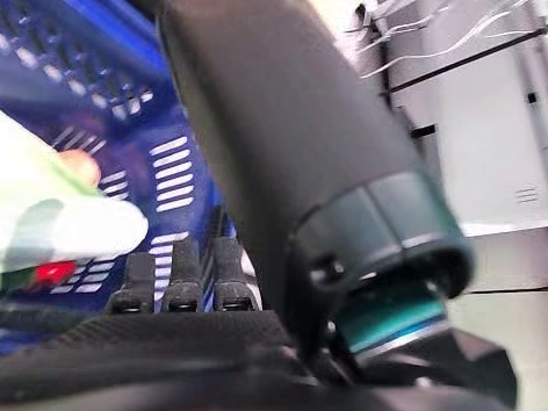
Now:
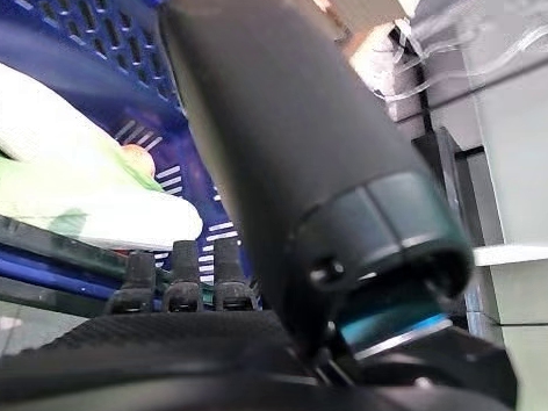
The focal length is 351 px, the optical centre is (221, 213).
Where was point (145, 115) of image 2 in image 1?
[84, 120]
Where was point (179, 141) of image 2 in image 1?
[122, 145]
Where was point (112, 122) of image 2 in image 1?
[47, 128]
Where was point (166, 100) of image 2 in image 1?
[103, 106]
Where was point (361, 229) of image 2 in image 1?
on the gripper
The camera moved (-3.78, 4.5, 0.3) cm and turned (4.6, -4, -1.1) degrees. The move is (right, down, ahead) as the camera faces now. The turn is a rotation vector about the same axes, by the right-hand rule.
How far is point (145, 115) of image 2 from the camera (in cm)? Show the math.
In image 1: (84, 120)
Lens distortion: small
Corrected for the turn = (84, 120) rotated by (-4.6, 4, 1.1) degrees = (115, 149)
Shift in y = 149 - 115 = 34 px
Pixels from centre = 149 - 213 = -64 px
Depth = (focal length * move down - pixels from centre * move ahead) / shift = (351 * 4.5 - (-64) * 0.3) / 34 = (1579.5 - (-19.2)) / 34 = 1598.7 / 34 = 47.0 cm
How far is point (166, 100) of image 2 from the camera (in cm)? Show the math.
In image 1: (103, 106)
Lens distortion: small
Corrected for the turn = (103, 106) rotated by (-4.6, 4, 1.1) degrees = (134, 136)
Shift in y = 136 - 100 = 36 px
Pixels from centre = 136 - 213 = -77 px
Depth = (focal length * move down - pixels from centre * move ahead) / shift = (351 * 4.5 - (-77) * 0.3) / 36 = (1579.5 - (-23.1)) / 36 = 1602.6 / 36 = 44.5 cm
